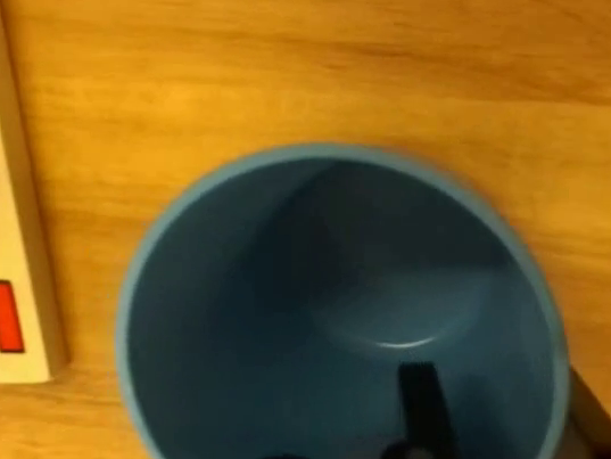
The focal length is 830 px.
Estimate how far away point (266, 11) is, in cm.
20.7
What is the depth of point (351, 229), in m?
0.21
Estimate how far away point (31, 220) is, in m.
0.23
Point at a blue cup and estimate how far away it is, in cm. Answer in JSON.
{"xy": [328, 267], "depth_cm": 21.7}
